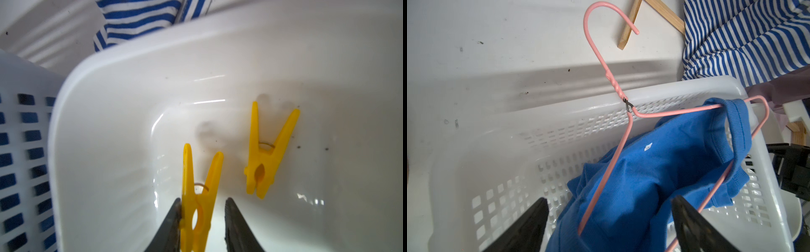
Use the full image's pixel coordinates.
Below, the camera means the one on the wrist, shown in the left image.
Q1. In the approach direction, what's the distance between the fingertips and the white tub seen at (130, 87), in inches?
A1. 0.6

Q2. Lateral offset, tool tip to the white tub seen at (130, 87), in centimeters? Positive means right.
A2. -4.0

